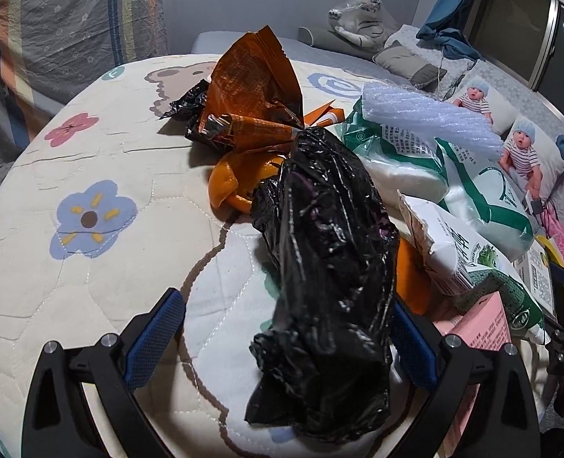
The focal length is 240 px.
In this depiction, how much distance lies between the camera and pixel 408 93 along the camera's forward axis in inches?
6.75

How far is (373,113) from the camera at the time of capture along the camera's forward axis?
0.171 metres

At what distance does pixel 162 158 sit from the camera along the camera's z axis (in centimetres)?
18.2

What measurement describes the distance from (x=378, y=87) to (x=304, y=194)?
15.6 centimetres

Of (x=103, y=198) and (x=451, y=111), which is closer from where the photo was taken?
(x=103, y=198)

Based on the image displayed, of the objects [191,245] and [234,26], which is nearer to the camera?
[191,245]

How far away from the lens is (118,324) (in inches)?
3.87

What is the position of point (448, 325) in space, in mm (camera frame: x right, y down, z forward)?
(94, 56, 104)

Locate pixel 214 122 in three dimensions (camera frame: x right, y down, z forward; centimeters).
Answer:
(-4.0, -6.3, 12.9)

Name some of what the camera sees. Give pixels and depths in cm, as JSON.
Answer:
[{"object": "crumpled black plastic bag", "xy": [329, 271], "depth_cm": 7.2}, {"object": "orange foil wrapper", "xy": [251, 96], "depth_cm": 14.3}, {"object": "quilt", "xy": [86, 280], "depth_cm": 10.7}]

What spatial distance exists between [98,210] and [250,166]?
0.119 metres

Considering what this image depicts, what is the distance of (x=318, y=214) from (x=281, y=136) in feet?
0.325

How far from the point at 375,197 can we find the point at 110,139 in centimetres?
24.6

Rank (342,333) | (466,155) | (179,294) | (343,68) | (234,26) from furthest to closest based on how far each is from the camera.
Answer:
(234,26) > (343,68) > (466,155) > (179,294) > (342,333)

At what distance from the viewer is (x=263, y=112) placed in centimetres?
15.0

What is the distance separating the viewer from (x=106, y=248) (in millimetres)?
123

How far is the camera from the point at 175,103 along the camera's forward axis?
0.713 feet

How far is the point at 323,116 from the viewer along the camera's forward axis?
0.180m
